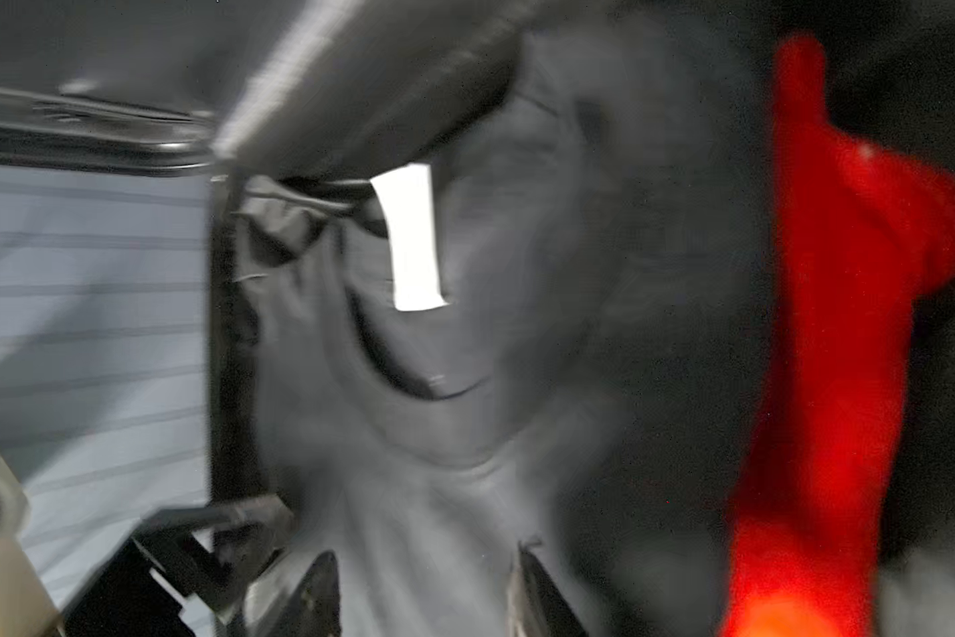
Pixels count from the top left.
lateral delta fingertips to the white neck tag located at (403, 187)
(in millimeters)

left: 6 mm

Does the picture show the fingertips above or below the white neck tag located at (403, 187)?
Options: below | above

below

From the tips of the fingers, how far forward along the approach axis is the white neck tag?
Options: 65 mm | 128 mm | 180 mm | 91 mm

91 mm

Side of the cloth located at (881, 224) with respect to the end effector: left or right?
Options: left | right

right

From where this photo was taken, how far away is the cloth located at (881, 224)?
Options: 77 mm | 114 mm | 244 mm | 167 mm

77 mm

